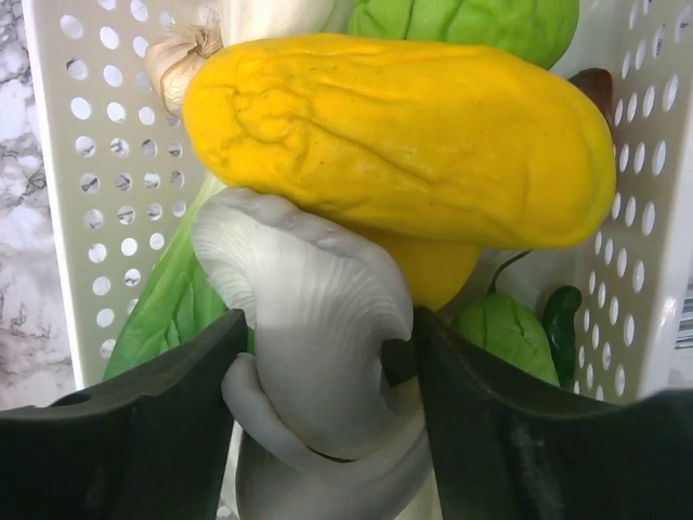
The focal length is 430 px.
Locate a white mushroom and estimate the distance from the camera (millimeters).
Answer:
(309,314), 100 millimeters

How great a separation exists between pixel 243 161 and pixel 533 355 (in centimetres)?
11.7

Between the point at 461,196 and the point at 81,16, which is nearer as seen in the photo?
the point at 461,196

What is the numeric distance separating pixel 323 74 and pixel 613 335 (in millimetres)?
111

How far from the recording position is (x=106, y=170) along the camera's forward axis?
0.180 meters

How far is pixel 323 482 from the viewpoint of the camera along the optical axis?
10.4cm

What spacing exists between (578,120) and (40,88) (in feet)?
0.589

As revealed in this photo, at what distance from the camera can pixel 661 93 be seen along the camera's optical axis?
0.358 feet

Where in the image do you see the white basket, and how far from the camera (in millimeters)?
(99, 163), 177 millimeters

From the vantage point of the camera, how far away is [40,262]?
12.22 inches

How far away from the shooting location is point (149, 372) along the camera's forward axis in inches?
3.57

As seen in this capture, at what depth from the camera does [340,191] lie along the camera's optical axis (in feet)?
0.319

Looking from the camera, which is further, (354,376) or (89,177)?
(89,177)

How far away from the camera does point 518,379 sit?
0.271 feet

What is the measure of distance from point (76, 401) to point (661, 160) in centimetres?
14.0

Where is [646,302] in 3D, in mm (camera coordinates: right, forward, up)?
(73, 103, -10)

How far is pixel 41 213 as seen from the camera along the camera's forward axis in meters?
0.298

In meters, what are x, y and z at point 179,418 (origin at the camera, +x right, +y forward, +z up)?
(-0.033, 0.082, -0.030)
